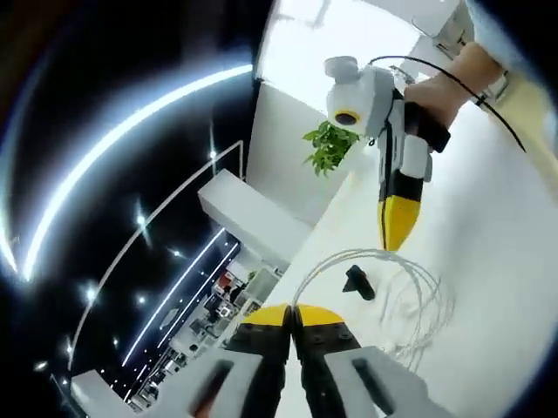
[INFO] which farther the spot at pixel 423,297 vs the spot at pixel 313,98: the spot at pixel 313,98
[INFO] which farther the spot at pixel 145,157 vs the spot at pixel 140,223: the spot at pixel 140,223
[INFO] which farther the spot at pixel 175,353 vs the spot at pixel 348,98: the spot at pixel 175,353
